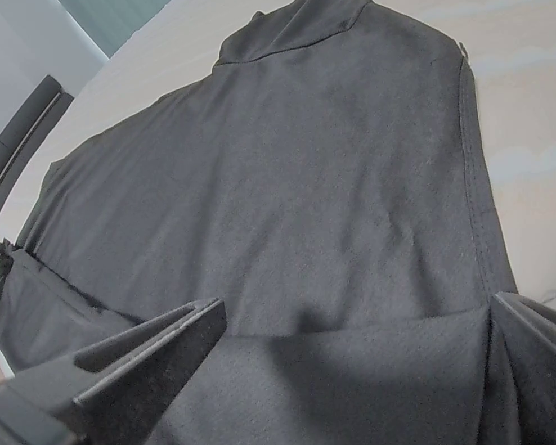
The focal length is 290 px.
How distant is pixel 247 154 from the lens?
0.647 ft

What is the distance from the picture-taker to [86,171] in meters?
0.364

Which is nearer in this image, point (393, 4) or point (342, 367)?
point (342, 367)

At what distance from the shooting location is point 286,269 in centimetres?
14.5

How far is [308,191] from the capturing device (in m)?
0.157

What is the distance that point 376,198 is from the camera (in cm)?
13.2

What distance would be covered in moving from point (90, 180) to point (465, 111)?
15.69 inches

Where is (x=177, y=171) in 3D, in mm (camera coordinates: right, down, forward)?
(-83, -39, 239)

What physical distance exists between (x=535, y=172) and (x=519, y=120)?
33 mm

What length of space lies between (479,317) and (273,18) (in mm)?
321

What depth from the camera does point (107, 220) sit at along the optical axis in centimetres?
27.0

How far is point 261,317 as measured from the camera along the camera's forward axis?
14.0cm

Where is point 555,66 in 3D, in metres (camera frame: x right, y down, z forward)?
(0.157, -0.084, 0.102)

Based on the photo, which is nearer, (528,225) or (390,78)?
(528,225)

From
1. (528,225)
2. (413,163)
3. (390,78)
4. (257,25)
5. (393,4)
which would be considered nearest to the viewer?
(528,225)

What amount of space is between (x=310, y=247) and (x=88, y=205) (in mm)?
287

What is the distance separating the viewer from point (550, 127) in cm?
9.7

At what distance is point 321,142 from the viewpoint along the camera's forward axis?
0.166 m

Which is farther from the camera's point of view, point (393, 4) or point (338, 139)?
point (393, 4)

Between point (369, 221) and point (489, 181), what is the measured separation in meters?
0.059

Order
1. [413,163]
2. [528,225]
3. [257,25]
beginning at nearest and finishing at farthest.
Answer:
[528,225] → [413,163] → [257,25]

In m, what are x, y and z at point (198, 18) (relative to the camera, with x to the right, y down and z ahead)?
(-0.194, -0.424, 0.539)

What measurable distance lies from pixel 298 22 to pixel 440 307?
0.276m
